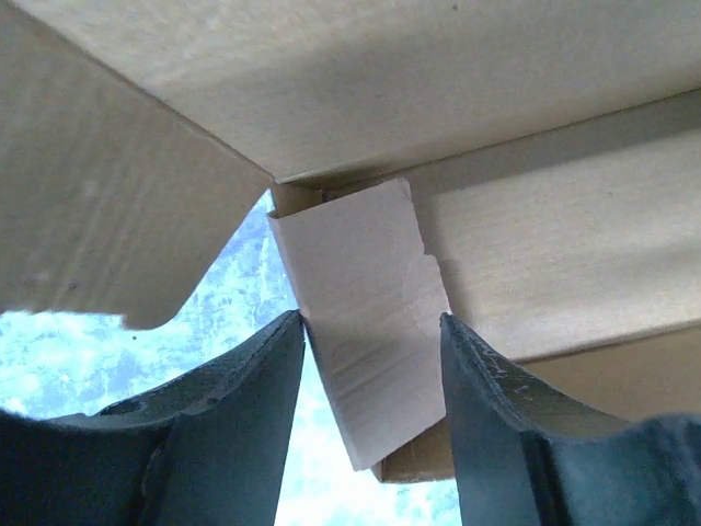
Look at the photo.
Judging from the image, how far is the surface at (541, 132) from the surface at (244, 63)? Give it in centimetres.
Just about 12.0 centimeters.

In this picture, how far from the camera is the surface at (541, 132)? Give it in centimetres.
Somewhere near 16.4 centimeters.

How much further away from here is the surface at (627, 258) than the surface at (244, 63)? Give it in centimetres.
Approximately 8.8 centimeters.

I need to know: is the surface at (238, 493) nearer the camera than the surface at (692, 381) is?
Yep

Camera-to-surface at (571, 60) range? Give it in centimetres.
Roughly 10.5 centimeters.

So how far away from us is the surface at (457, 170) in this picture? Give it in centimetres.
The camera is 17.3 centimeters from the surface at (457, 170).

